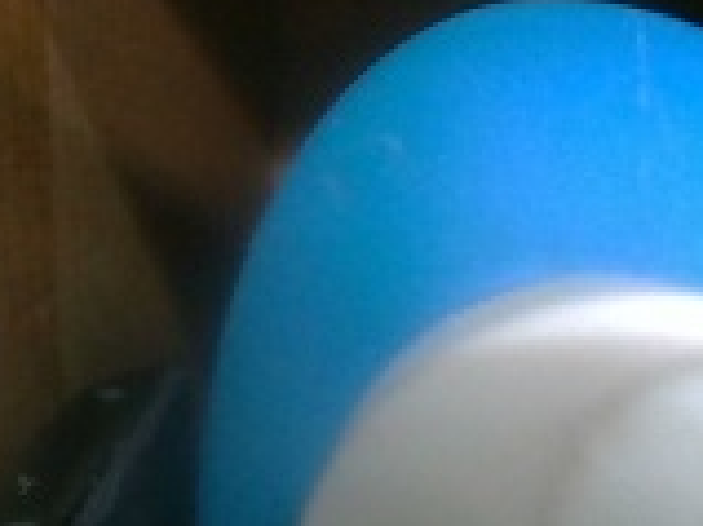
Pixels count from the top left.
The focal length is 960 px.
how far away is the surface at x=95, y=179 from the camera in this shot
Give it in cm. Just the number.

9.5

How far is the surface at x=46, y=298 to the surface at x=95, y=179? Give it in cm. Just the number.

1.7

Camera-to-surface at x=86, y=369 range? Give it in cm. Just the number.

9.1

